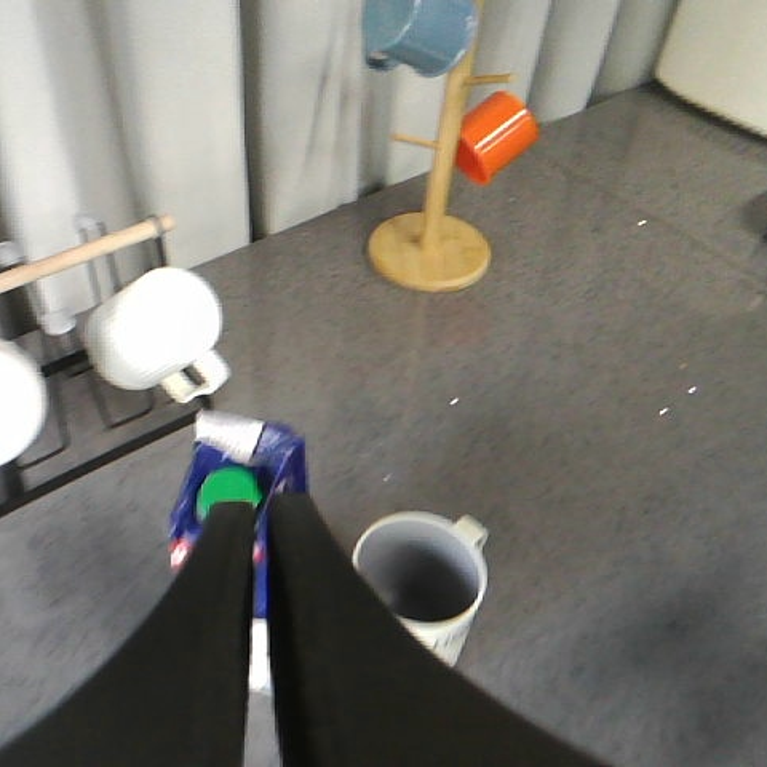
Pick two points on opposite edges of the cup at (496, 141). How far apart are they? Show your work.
Physical size ≈ 6.5 cm
Edge pixels: (470, 111), (512, 161)
Apparent size = √((512 - 470)² + (161 - 111)²) = 65 px
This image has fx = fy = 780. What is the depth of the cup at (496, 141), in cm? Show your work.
Distance = focal length · physical size / apparent size = 780 · 6.5 / 65 = 78.0 cm
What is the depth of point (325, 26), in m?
0.766
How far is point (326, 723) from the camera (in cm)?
6.4
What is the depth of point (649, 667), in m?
0.544
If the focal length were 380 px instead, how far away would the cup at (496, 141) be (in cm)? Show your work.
Distance = focal length · physical size / apparent size = 380 · 6.5 / 65 = 38.0 cm
